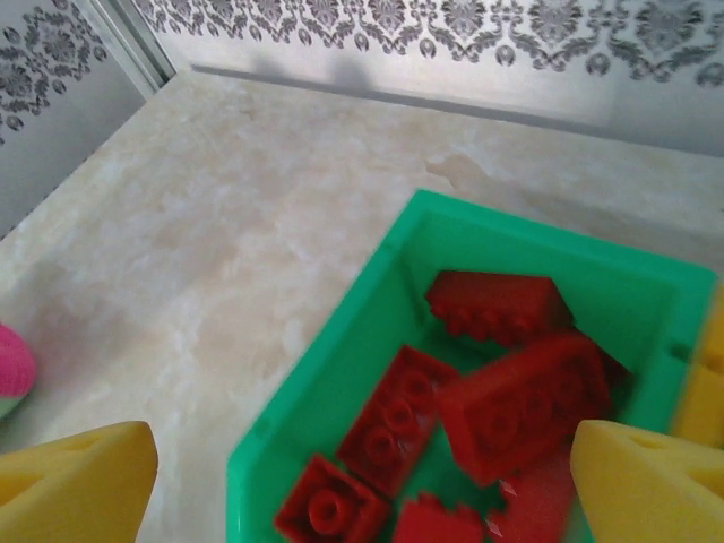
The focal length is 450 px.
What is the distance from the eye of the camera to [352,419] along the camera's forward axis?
20.7 cm

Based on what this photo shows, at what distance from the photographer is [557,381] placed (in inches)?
6.80

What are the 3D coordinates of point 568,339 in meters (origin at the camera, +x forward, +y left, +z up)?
(0.177, -0.082, -0.025)

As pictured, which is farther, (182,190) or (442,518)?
(182,190)

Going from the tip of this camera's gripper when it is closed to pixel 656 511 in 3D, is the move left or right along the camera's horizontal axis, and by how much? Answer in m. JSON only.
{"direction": "right", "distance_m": 0.046}

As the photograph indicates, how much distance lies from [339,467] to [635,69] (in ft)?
0.926

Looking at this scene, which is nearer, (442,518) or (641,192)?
(442,518)

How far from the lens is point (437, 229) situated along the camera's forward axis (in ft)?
0.676

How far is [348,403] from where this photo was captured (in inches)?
7.85

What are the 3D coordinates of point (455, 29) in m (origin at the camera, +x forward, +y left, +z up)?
(0.308, -0.065, 0.172)

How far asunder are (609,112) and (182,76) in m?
0.435

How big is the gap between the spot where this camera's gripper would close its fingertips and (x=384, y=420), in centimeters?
12.0

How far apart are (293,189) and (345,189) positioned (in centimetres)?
4.4

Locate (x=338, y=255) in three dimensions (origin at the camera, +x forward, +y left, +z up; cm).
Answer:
(30.0, 1.6, 1.4)

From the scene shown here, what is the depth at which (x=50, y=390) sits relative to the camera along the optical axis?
0.299 meters

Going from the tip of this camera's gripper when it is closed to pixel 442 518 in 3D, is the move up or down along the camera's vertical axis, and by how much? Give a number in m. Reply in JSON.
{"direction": "down", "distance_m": 0.058}

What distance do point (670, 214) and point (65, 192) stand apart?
1.639 ft

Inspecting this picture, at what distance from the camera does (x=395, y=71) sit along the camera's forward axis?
1.193ft

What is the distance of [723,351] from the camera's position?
0.137m

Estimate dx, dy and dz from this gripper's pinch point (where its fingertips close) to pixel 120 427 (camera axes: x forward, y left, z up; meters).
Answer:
(-0.008, 0.047, 0.006)

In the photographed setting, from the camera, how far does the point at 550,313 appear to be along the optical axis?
0.618 ft

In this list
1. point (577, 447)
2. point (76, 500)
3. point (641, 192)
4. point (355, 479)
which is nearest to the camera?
point (76, 500)

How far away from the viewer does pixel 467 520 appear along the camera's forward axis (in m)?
0.169

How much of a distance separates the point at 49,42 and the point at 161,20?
11.3 centimetres

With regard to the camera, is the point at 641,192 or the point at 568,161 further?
the point at 568,161

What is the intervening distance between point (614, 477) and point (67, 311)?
374 millimetres

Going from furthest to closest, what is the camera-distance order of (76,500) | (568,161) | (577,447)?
1. (568,161)
2. (577,447)
3. (76,500)
